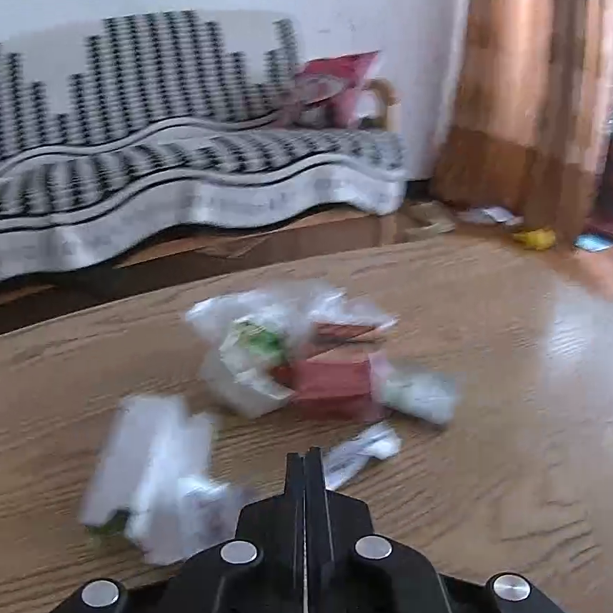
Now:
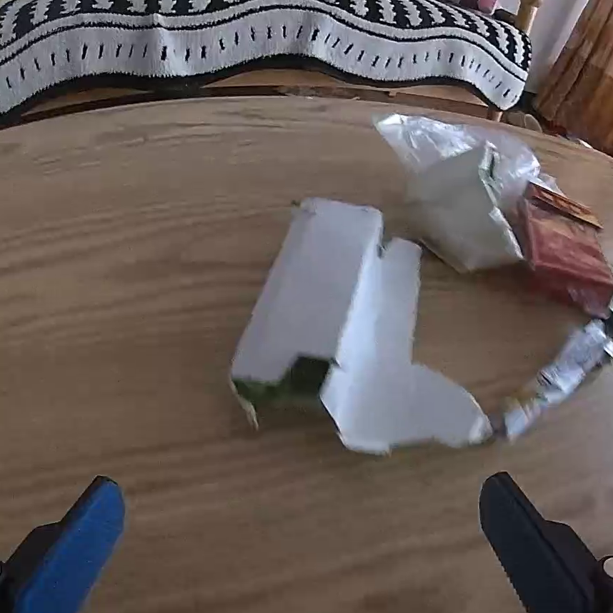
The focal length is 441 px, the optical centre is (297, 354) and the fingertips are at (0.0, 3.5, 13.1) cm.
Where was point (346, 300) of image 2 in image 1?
[139, 469]
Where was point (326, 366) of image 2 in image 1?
[127, 514]
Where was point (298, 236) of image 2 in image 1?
[117, 429]
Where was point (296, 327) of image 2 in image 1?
[112, 491]
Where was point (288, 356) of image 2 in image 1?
[107, 509]
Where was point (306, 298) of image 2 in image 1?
[118, 472]
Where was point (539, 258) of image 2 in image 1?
[303, 394]
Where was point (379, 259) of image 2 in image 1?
[182, 429]
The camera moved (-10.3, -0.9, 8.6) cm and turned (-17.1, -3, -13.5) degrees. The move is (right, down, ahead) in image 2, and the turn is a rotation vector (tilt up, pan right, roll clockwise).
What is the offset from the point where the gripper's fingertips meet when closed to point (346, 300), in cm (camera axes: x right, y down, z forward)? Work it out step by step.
In image 1: (139, 469)
Lens distortion: too large to triangulate
Estimated depth: about 16.3 cm
Right of the camera = (x - centre x) * depth / focal length = (346 - 297) * 16.3 / 441 = 1.8 cm
Down from the camera = (y - centre y) * depth / focal length = (300 - 354) * 16.3 / 441 = -2.0 cm
Offset = (right, down, depth) - fingertips = (1.8, -2.0, 16.3) - (0.0, 3.5, 13.1) = (1.8, -5.5, 3.2) cm
Is that point where the fingertips would close? no
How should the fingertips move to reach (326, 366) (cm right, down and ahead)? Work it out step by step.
In image 1: (127, 514)
Lens distortion: too large to triangulate
Estimated depth: about 15.0 cm
Right of the camera = (x - centre x) * depth / focal length = (326 - 297) * 15.0 / 441 = 1.0 cm
Down from the camera = (y - centre y) * depth / focal length = (366 - 354) * 15.0 / 441 = 0.4 cm
Offset = (right, down, depth) - fingertips = (1.0, 0.4, 15.0) - (0.0, 3.5, 13.1) = (1.0, -3.1, 1.9) cm
Is that point where the fingertips would close? no
